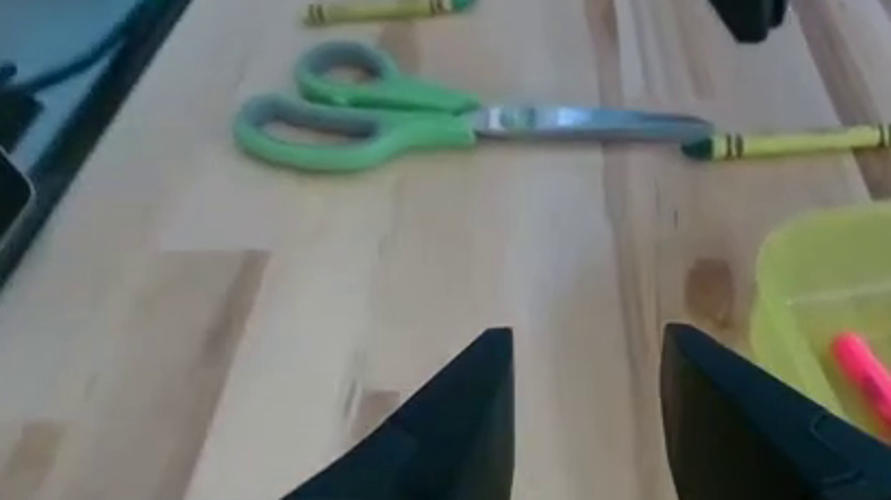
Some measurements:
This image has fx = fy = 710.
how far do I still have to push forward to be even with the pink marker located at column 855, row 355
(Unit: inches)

Estimated 3.3 in.

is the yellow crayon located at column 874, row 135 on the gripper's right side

Yes.

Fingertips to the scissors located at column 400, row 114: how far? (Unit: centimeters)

20.0 cm, roughly.

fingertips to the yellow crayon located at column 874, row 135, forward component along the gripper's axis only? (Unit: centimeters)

17.8 cm from the fingertips.

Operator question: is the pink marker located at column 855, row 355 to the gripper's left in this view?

No.

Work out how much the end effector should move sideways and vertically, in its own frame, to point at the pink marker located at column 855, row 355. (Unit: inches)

Shift 3.5 in to the right and 1.9 in down.

